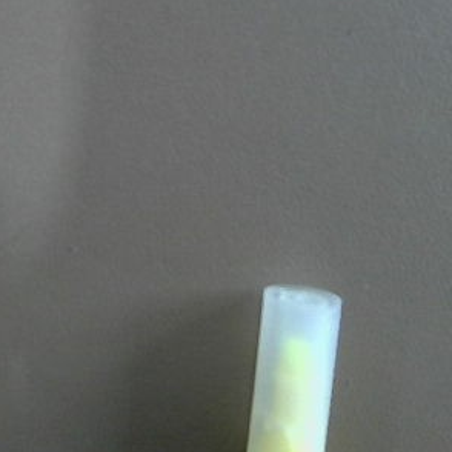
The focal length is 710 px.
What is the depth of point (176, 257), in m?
0.151
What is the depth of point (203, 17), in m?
0.148
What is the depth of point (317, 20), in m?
0.148
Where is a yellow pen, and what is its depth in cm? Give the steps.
Pixel: (302, 317)
Edges: (254, 392), (329, 400)
Size in pixels = √((329 - 254)² + (400 - 392)²) = 75 px
True size ≈ 1.6 cm
Depth = focal length × true size / size in pixels = 710 × 1.6 / 75 = 15.1 cm
